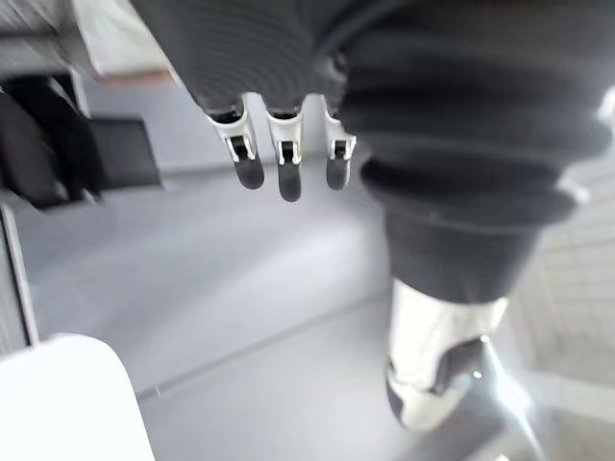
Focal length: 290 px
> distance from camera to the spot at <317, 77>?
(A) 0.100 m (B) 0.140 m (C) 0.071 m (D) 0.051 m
A
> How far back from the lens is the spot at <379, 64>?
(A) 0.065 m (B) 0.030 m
A
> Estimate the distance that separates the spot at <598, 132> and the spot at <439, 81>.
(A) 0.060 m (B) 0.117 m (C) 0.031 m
A
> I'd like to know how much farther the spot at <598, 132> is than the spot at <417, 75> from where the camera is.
0.021 m
